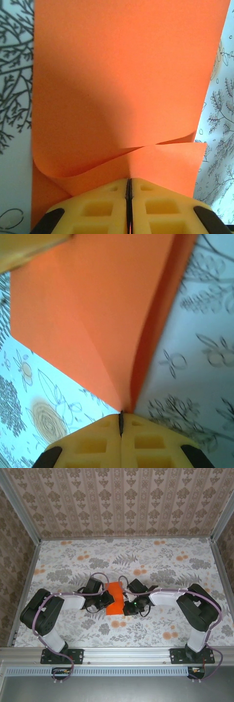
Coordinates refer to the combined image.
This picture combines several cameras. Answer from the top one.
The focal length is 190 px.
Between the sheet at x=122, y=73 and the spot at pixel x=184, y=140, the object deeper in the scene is the spot at pixel x=184, y=140.
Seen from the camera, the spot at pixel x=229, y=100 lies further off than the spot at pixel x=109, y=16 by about 8.6 cm.
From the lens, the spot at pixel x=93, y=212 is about 7.1 cm away.
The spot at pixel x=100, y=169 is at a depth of 7.9 cm.
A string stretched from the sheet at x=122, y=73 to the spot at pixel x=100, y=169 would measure 4.0 cm.
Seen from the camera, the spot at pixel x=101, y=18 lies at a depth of 6.3 cm.
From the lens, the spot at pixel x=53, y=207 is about 6.6 cm away.
